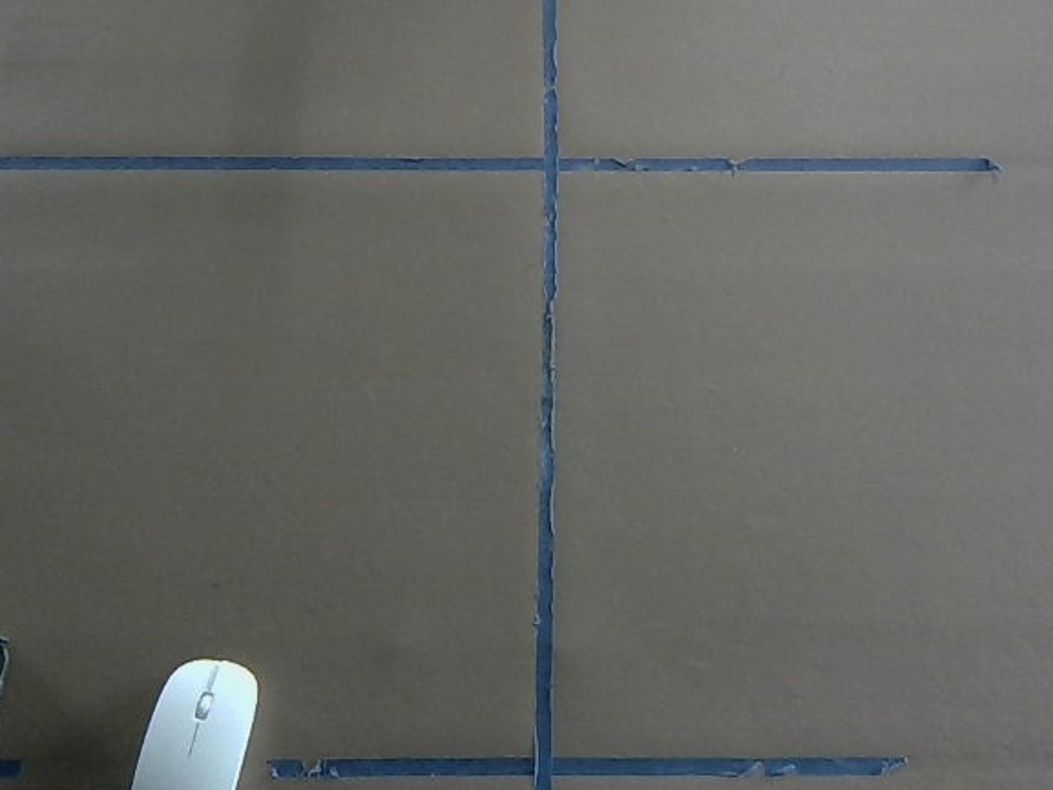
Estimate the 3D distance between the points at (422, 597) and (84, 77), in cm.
45.5
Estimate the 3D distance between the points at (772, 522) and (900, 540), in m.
0.081
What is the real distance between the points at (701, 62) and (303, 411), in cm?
37.8
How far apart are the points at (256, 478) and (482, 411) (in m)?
0.151
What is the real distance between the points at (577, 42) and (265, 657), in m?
0.478
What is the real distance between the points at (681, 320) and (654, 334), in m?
0.021
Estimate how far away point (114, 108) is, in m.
0.908
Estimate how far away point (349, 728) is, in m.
0.764
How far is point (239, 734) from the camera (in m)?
0.740
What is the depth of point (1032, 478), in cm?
82.4
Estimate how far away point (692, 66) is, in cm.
93.0
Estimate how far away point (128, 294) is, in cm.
86.1
